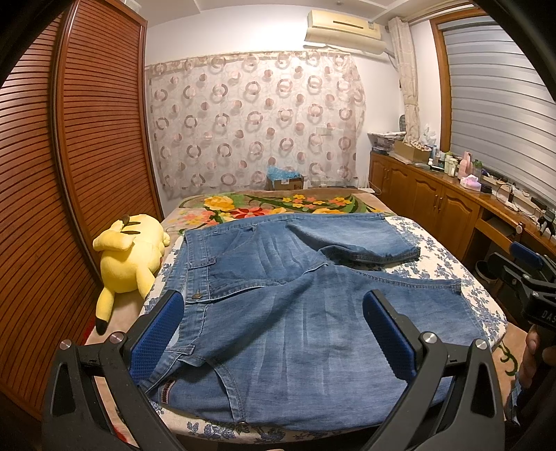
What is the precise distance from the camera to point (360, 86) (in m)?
1.762

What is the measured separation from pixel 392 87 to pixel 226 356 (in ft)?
9.058

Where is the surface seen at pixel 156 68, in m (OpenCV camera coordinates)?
(-1.191, -1.695, 1.458)

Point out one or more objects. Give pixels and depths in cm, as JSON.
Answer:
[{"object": "yellow plush toy", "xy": [129, 256], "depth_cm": 55.1}, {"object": "pants", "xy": [278, 312], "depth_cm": 27.1}, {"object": "bed", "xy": [448, 256], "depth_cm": 38.6}]

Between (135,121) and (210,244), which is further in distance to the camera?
(135,121)

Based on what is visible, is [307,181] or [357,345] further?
[307,181]

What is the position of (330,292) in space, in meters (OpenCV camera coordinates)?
(0.085, 0.087, 0.297)

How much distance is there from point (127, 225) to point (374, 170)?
7.595ft

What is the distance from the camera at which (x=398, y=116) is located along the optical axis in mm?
1918

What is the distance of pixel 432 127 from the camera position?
147.2 centimetres

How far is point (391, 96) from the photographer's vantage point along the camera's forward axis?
1801mm

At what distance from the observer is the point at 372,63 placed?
5.304 feet

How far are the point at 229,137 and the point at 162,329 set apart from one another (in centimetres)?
216.5

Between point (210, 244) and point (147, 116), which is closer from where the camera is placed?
point (210, 244)

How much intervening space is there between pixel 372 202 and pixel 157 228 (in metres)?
1.373

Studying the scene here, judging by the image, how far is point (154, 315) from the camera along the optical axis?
0.260ft

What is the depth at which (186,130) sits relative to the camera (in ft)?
6.104

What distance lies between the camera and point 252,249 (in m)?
0.442
